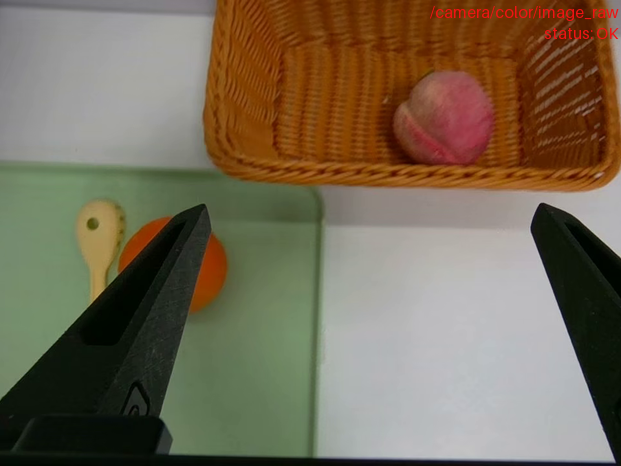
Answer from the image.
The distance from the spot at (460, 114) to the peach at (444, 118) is 1.2 centimeters.
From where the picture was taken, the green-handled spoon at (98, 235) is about 34.4 centimeters away.
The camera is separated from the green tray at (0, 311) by 35.1 centimeters.
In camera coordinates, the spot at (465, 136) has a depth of 29.7 centimeters.
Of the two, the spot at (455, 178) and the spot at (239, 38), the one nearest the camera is the spot at (455, 178).
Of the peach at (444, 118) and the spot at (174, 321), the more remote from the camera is the peach at (444, 118).
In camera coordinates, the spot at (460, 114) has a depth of 29.5 centimeters.
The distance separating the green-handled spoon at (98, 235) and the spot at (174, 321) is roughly 29.0 centimeters.
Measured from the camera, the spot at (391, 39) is 38.2 centimeters away.
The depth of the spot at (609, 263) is 8.9 centimeters.
